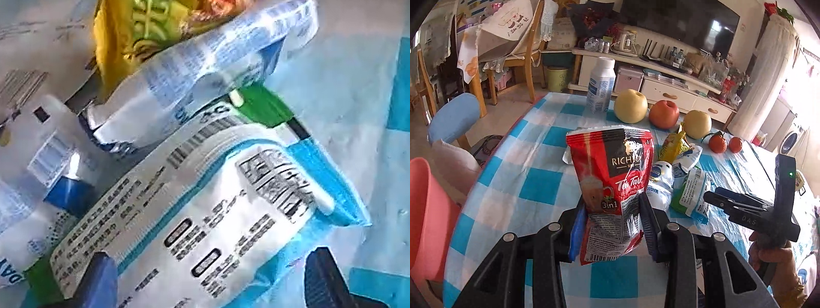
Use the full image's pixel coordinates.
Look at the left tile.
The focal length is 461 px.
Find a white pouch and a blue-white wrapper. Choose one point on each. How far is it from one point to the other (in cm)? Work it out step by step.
White pouch: pixel (5, 194), depth ≈ 16.8 cm
Blue-white wrapper: pixel (211, 75), depth ≈ 15.0 cm
Gap across the image ≈ 9.1 cm
Depth gap = 16.8 - 15.0 = 1.8 cm
Distance = sqrt(gap across the image^2 + depth gap^2) = sqrt(9.1^2 + 1.8^2) = 9.3 cm
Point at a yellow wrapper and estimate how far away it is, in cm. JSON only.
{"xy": [143, 15], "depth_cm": 17.0}
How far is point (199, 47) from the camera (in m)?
0.15
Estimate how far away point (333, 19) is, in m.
0.21
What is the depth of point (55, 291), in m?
0.15
